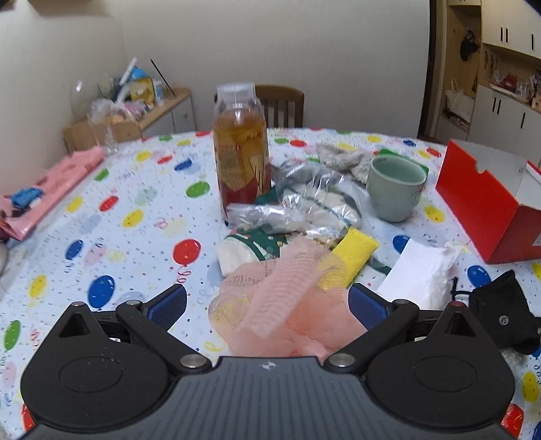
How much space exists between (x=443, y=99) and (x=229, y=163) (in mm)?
3157

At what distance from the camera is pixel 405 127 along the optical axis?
47.25 inches

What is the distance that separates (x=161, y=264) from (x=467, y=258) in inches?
16.13

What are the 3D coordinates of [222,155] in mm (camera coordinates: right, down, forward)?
(-51, -79, 279)

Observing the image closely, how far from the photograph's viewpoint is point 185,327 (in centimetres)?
22.6

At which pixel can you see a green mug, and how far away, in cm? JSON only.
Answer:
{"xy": [396, 190], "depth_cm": 29.4}

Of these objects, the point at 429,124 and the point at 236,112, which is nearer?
the point at 236,112

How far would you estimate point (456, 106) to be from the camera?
6.622 ft

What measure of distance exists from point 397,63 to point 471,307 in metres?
1.278

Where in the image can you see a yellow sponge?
(351,257)

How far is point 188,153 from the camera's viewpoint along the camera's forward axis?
544mm

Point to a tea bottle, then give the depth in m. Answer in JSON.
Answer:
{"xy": [240, 148], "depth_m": 0.268}

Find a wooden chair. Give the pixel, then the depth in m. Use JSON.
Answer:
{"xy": [282, 93], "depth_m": 1.064}

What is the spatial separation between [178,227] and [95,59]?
1.013m

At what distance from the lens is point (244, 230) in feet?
0.898

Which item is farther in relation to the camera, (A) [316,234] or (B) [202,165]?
(B) [202,165]

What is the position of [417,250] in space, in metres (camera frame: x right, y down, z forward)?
(0.191, 0.033, 0.283)

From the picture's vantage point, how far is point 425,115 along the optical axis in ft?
8.104

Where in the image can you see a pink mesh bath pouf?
(280, 298)

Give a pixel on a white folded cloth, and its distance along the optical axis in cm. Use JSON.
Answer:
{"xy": [419, 271], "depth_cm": 25.7}

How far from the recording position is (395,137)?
1.956ft

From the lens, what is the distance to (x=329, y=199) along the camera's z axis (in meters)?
0.332

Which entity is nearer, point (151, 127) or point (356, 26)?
point (151, 127)
